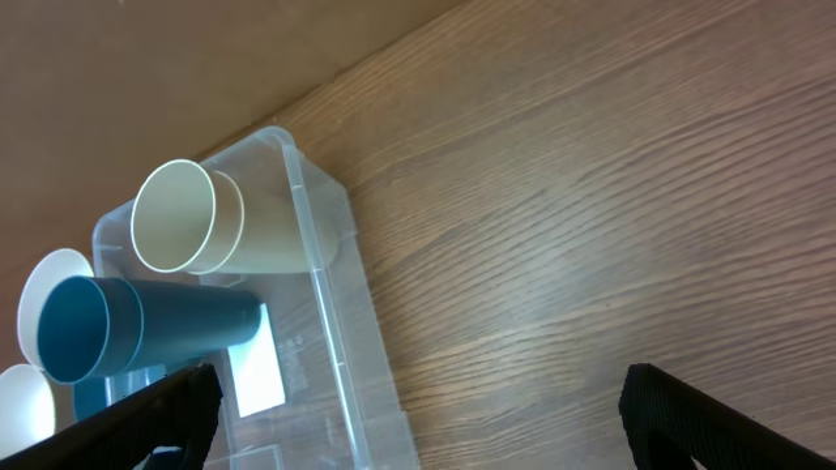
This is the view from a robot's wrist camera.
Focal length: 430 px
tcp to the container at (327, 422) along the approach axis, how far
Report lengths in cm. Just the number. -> 27.4
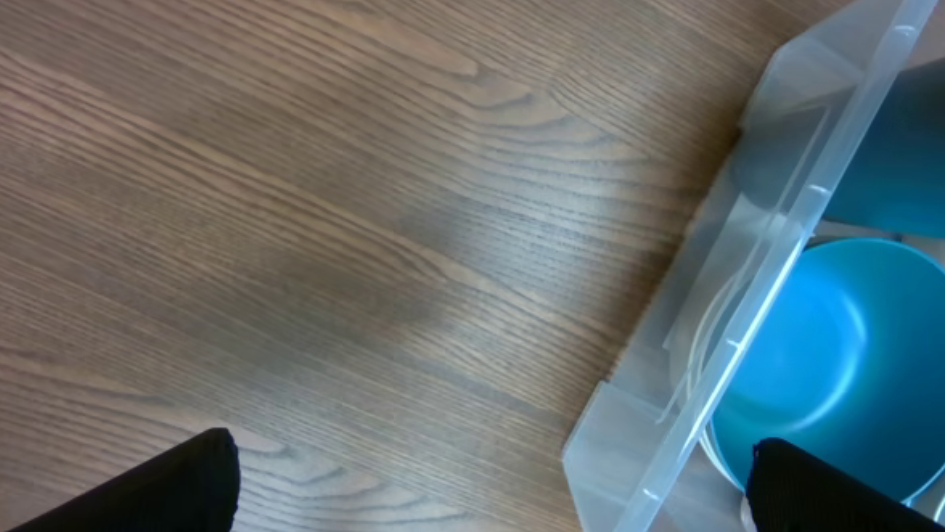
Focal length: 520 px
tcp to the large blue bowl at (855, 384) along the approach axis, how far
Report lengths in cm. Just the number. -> 21.7
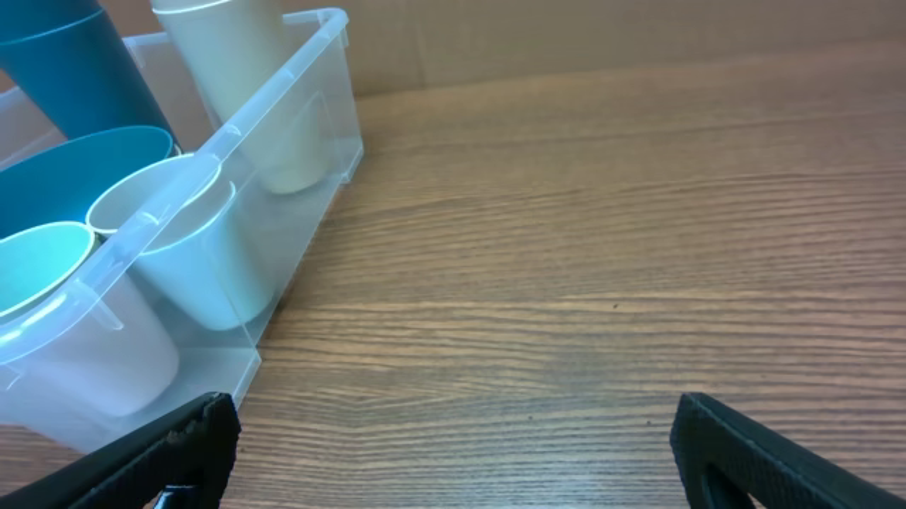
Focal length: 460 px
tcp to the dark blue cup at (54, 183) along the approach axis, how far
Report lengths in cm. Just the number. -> 29.4
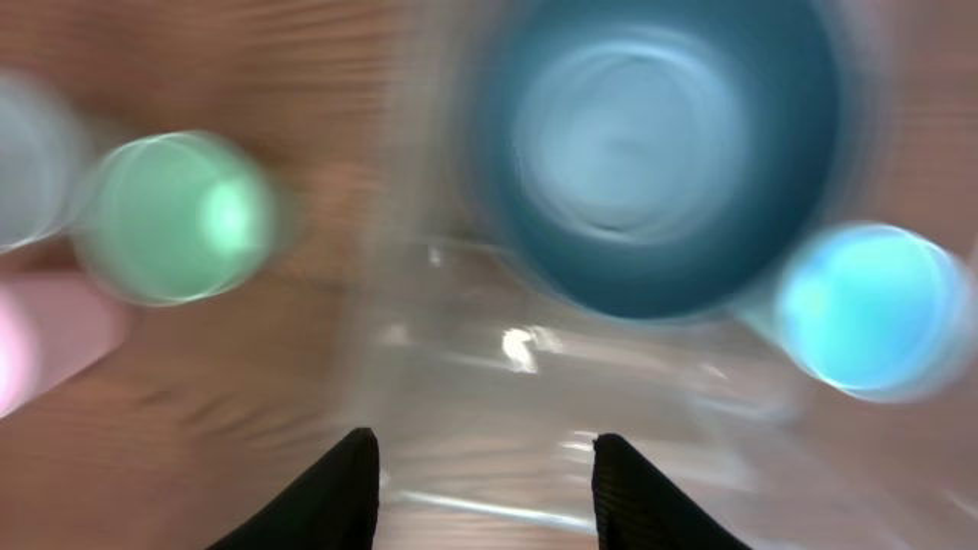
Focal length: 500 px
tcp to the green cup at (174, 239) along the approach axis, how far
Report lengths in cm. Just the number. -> 18.2
